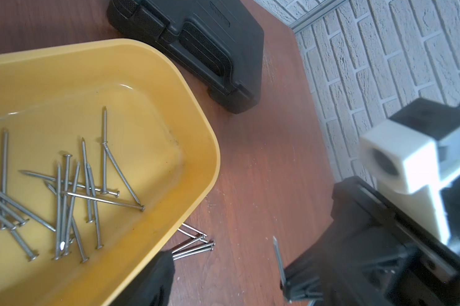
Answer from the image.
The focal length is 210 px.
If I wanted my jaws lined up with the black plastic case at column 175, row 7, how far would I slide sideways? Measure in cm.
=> 8.9 centimetres to the left.
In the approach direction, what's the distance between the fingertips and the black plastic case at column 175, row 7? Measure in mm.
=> About 235 millimetres.
